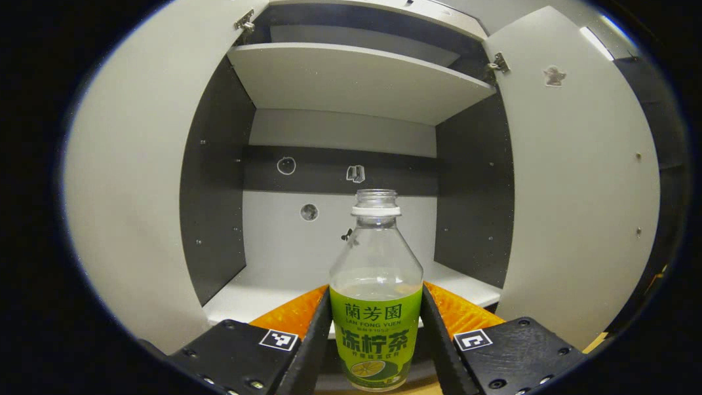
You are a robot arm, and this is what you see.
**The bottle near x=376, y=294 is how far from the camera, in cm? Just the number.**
10.6

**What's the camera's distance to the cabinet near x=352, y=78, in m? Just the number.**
0.328

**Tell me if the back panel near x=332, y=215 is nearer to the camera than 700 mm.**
Yep.

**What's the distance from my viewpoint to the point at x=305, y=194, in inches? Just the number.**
18.3

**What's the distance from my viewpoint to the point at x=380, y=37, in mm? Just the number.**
341

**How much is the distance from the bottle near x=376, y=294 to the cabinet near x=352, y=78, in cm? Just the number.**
38.2

